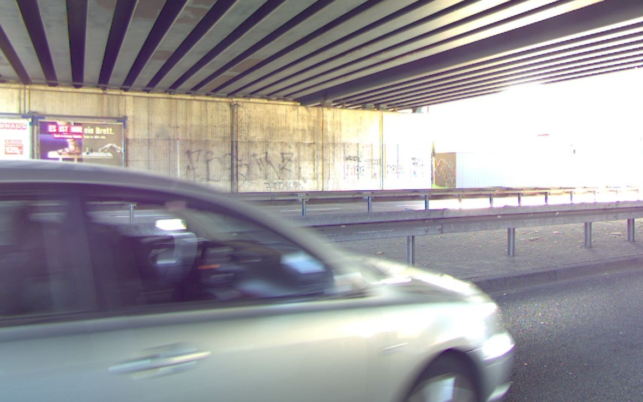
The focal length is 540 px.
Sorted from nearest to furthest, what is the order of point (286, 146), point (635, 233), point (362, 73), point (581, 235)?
point (581, 235) → point (635, 233) → point (362, 73) → point (286, 146)

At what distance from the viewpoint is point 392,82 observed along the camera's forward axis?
26069 millimetres

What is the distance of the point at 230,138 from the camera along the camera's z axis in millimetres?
27216

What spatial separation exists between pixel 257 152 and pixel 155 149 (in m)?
5.37

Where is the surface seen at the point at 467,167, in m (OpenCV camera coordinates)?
(10.07, -2.26, 37.65)

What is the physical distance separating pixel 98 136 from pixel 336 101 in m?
15.3

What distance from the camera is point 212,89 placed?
1069 inches

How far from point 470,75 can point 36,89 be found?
18879 mm

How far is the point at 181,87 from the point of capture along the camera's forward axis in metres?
26.1

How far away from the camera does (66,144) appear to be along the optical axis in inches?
902

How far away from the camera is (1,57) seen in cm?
1833

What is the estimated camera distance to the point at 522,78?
2522 cm

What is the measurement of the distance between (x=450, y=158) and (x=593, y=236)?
2769 centimetres

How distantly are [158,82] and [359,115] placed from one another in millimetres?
12241

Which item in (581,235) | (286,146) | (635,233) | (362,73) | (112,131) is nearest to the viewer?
(581,235)

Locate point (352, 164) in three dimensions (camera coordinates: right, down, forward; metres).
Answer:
(1.76, -2.07, 31.52)

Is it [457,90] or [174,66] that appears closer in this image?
[174,66]

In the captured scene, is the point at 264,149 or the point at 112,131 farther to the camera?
the point at 264,149

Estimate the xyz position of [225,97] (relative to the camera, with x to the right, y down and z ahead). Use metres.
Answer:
(-4.94, -5.12, 27.15)

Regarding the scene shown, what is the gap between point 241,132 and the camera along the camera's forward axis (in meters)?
27.5

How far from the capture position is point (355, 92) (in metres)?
29.4

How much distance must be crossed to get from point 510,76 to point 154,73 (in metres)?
16.8

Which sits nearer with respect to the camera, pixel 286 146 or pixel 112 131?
pixel 112 131
